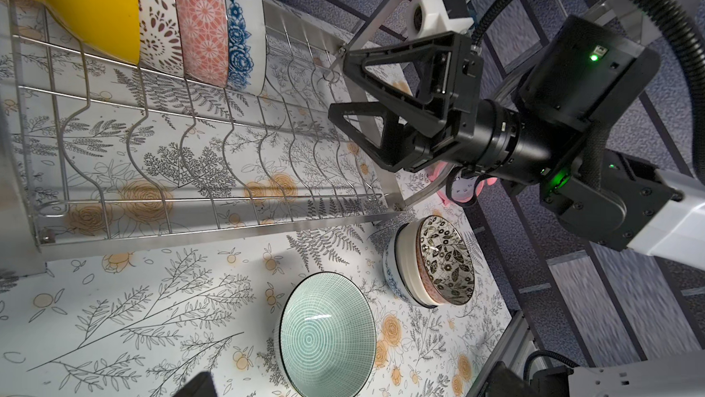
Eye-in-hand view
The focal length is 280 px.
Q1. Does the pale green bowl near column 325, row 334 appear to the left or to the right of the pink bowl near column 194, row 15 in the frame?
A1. right

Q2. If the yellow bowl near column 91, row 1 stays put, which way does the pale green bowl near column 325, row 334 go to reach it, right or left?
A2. left

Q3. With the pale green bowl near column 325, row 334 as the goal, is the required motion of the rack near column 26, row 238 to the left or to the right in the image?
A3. right

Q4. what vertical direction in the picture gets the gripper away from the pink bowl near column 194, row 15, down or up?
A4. down

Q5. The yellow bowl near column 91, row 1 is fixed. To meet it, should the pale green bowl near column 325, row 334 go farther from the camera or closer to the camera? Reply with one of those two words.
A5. closer

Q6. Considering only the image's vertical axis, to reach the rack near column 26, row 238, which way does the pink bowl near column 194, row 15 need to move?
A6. down

